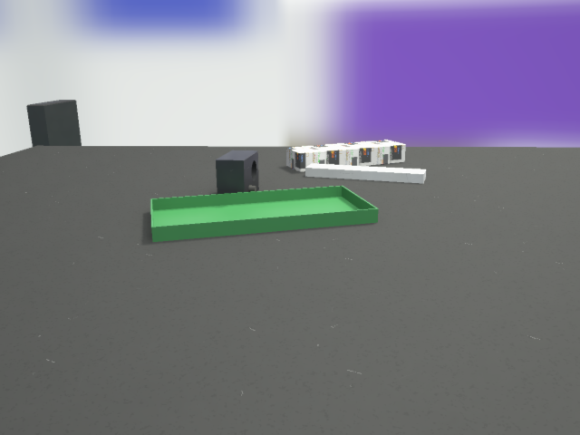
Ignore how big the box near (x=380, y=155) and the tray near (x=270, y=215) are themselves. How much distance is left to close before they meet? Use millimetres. about 157 mm
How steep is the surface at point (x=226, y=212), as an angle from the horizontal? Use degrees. about 0 degrees
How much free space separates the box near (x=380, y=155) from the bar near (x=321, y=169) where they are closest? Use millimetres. about 5 mm
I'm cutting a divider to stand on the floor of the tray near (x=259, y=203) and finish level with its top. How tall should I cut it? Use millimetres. about 13 mm
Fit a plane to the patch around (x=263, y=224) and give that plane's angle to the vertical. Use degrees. about 0 degrees
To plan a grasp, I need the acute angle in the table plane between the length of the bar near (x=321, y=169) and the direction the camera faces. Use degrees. about 71 degrees
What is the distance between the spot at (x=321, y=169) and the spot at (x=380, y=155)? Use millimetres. about 130 mm
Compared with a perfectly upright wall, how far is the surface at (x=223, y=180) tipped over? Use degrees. about 0 degrees
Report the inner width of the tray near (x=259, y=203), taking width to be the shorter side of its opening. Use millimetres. about 105 mm
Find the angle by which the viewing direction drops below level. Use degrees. about 16 degrees
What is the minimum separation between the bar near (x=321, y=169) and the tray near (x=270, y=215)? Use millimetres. about 102 mm
